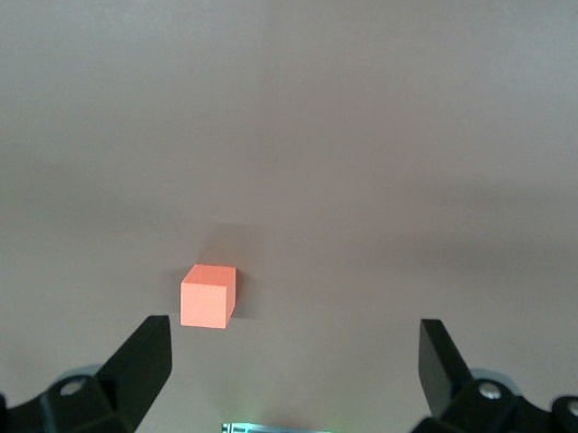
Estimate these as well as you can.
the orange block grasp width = 2.8 in
